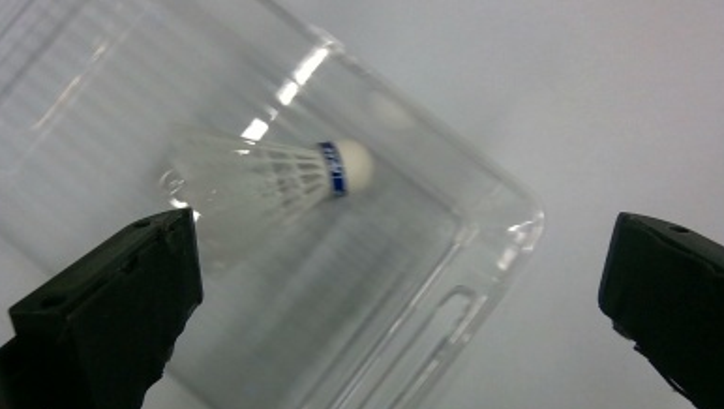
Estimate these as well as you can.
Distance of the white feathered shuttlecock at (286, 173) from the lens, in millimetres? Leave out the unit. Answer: 195
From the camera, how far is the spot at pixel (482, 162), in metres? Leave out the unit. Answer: 0.201
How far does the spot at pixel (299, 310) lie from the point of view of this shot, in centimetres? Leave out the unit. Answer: 19.4
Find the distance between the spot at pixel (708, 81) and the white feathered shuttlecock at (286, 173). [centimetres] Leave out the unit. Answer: 21.6
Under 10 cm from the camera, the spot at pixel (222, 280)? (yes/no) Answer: no
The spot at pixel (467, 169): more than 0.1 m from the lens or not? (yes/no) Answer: yes
